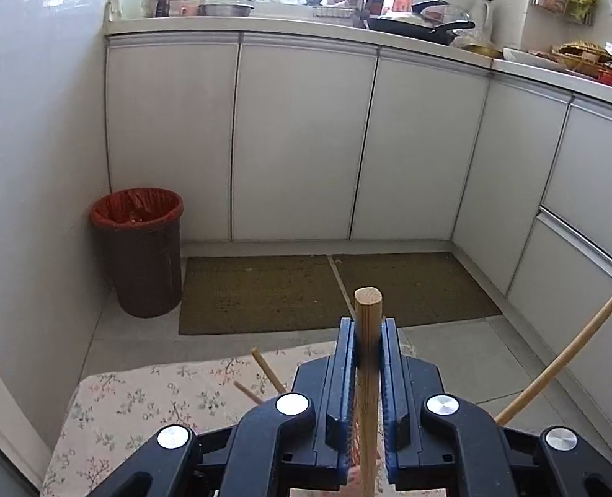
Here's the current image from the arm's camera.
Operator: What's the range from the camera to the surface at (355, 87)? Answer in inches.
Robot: 41.3 in from the camera.
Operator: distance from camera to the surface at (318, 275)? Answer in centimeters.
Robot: Maybe 127.0 cm.
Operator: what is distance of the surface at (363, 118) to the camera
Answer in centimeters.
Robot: Roughly 110.4 cm.
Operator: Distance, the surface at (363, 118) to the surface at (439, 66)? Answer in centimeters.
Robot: Best guess: 29.6 cm.
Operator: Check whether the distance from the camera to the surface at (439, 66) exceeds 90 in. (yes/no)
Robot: No
